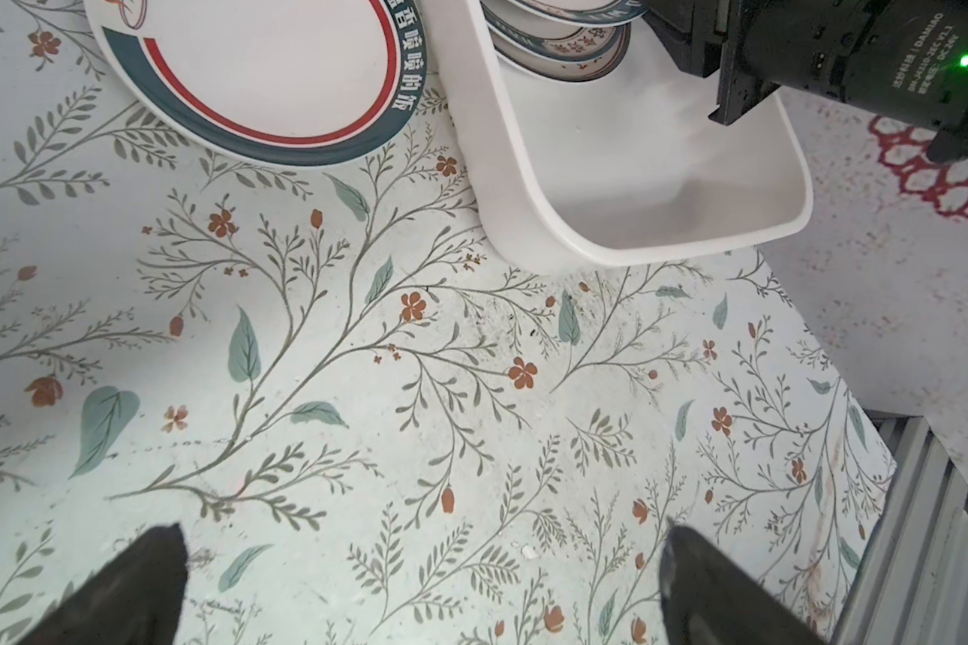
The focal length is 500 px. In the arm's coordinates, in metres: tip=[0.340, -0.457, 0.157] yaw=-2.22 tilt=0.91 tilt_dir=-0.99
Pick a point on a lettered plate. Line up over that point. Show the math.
Lettered plate: pixel (255, 22)
Spot straight below the gripper: (292, 505)
Gap right in the picture ≈ -0.045 m
Gap up in the picture ≈ 0.235 m
Picture right, in the arm's axes = (cos(yaw), sin(yaw)) = (cos(-2.22), sin(-2.22)) = (-0.605, -0.797)
Picture up, in the arm's axes = (-sin(yaw), cos(yaw)) = (0.797, -0.605)
Move = gap right * picture right + gap up * picture up = -0.045 * (-0.605, -0.797) + 0.235 * (0.797, -0.605) = (0.215, -0.106) m
New position = tip + move = (0.340, -0.457) + (0.215, -0.106) = (0.555, -0.563) m
Length of the move = sqrt(0.215^2 + (-0.106)^2) = 0.240 m
Already lined up (within 0.02 m)? 0.240 >= 0.02, so no
